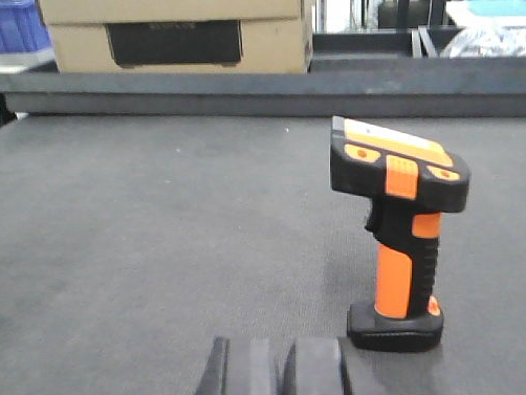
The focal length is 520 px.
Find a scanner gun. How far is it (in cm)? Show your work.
Location: (400, 245)
Endpoints: (393, 351), (401, 132)
Size in the image = sqrt((401 - 393)**2 + (351 - 132)**2) = 219 px
Physical size ~ 17.6 cm
Distance from the camera = focal length * physical size / size in the image = 520 * 17.6 / 219 = 41.8 cm
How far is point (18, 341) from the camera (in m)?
0.458
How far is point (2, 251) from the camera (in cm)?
59.2
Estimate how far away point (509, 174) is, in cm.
71.0
